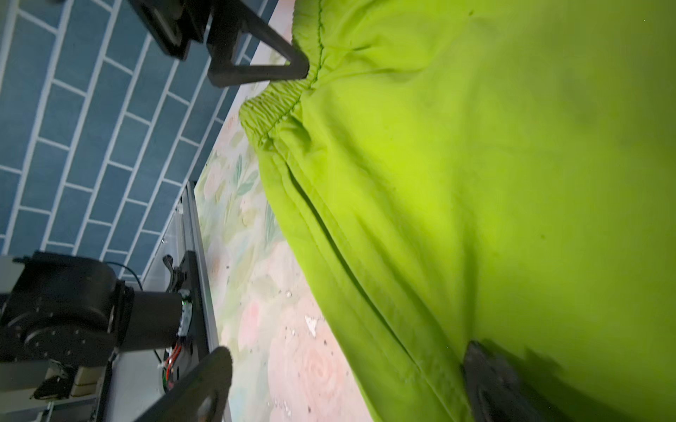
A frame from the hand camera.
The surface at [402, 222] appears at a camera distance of 12.5 cm.
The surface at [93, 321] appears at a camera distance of 22.1 cm.
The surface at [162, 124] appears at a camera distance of 43.2 cm.
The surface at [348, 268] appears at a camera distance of 14.2 cm.
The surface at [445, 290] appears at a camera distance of 10.6 cm.
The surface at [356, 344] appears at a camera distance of 12.6 cm.
